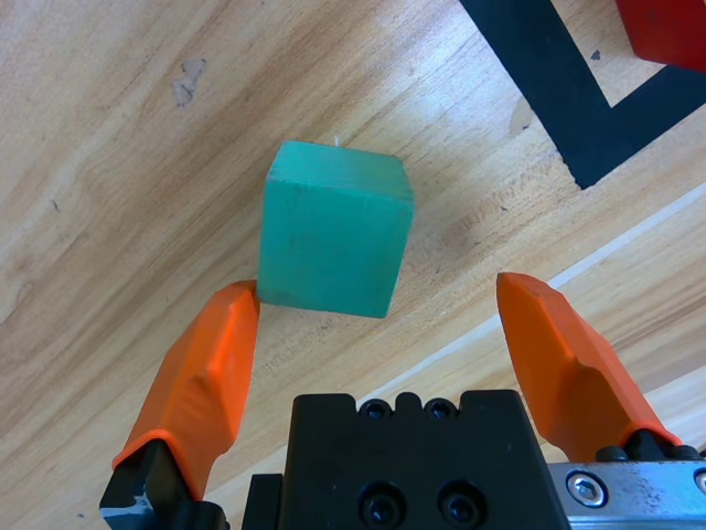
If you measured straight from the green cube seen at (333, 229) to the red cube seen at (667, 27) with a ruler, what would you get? 103 mm
